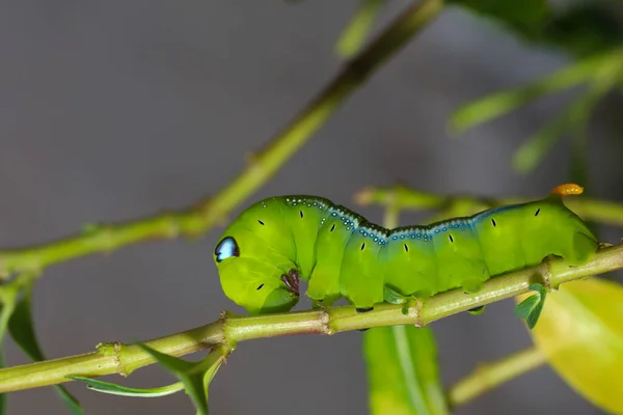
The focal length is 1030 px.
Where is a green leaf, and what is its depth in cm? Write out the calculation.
Pixel: (128, 390)
Opposite edges: (68, 377), (183, 389)
Span in the image = sqrt((183 - 68)^2 + (389 - 377)^2) = 116 px
Physical span: about 2.0 cm
Depth = focal length * physical span / span in the image = 1030 * 2.0 / 116 = 17.8 cm
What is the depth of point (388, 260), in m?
0.206
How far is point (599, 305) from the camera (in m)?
0.249
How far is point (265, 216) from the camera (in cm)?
21.6
